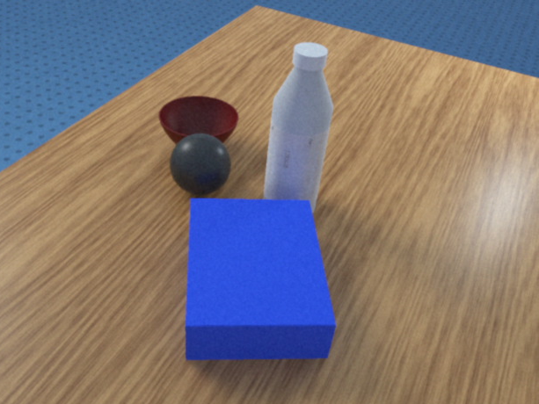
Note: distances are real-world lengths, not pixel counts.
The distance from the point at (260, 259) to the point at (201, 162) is 139 millimeters.
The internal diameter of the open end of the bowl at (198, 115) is 90 millimeters.
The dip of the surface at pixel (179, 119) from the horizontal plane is 58 deg.
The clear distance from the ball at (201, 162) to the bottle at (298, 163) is 38 millimeters.
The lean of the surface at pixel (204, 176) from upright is 14 deg.
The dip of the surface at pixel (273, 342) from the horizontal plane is 90 deg.
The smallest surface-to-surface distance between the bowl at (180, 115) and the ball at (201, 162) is 5 millimeters.
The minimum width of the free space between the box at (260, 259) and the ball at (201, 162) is 38 millimeters.
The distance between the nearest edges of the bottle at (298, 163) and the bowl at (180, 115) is 70 millimeters.
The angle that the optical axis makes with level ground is 39 deg.
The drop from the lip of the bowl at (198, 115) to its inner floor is 42 millimeters.
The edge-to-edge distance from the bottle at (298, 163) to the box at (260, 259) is 18 millimeters.
